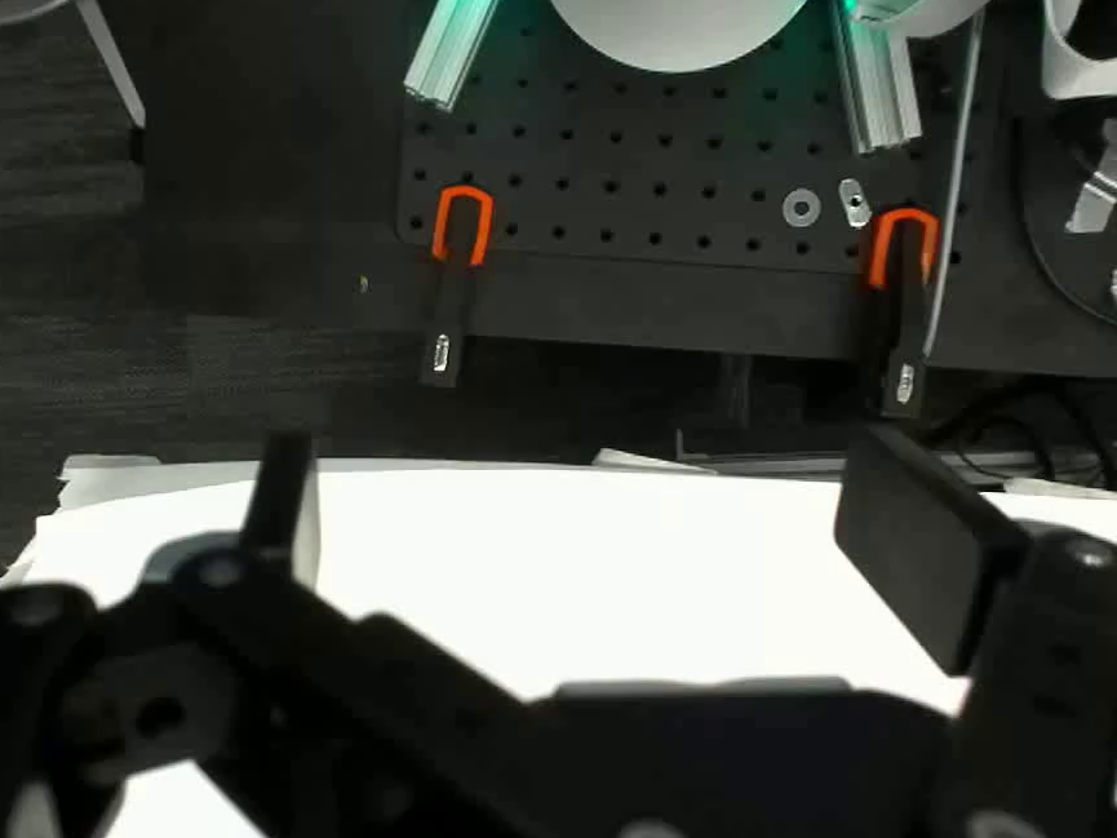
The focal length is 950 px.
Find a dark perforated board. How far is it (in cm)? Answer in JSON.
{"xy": [638, 165], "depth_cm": 52.7}
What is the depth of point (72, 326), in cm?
140.7
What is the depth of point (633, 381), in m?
1.31
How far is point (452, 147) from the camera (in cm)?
53.3
